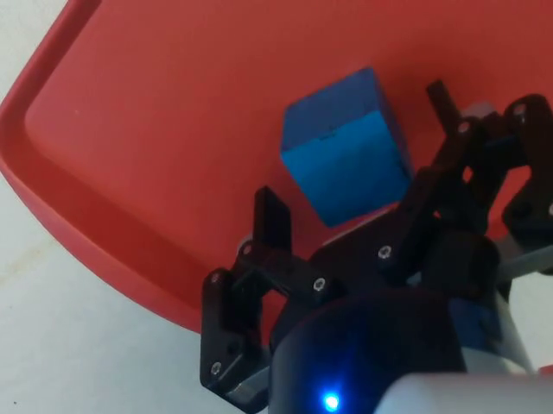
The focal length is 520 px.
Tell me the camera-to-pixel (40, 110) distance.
0.286 m.

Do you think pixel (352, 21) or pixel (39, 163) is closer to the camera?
Pixel (352, 21).

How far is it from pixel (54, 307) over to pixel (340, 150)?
0.264 m.

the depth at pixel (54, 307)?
0.386 m.

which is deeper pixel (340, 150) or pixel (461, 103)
Pixel (461, 103).

